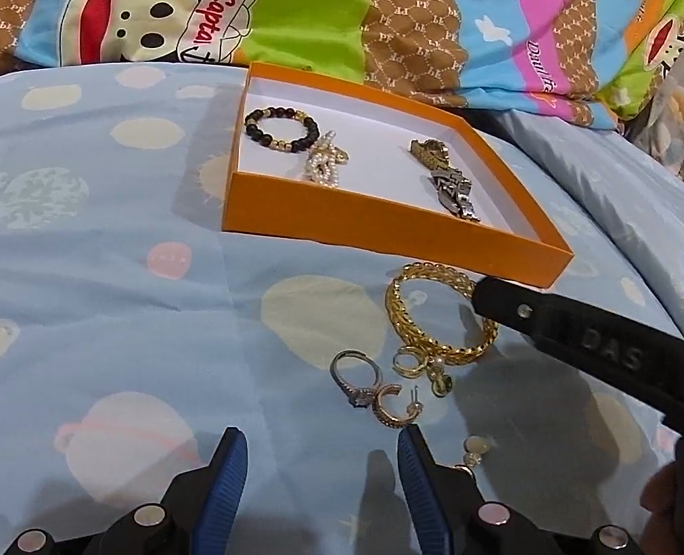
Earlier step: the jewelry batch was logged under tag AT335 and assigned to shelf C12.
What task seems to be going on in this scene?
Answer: Pieces of jewelry seem to be getting sorted or put away in a box.
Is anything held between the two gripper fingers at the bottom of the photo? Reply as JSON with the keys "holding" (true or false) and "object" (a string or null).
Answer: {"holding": false, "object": null}
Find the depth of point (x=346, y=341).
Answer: Approx. 6.6 inches
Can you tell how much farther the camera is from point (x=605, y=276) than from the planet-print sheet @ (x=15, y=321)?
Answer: Approx. 7.6 inches
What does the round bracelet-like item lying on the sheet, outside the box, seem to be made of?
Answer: It seems to be made of gold-coloured metal.
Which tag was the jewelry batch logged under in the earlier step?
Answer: The jewelry batch was logged under tag AT335.
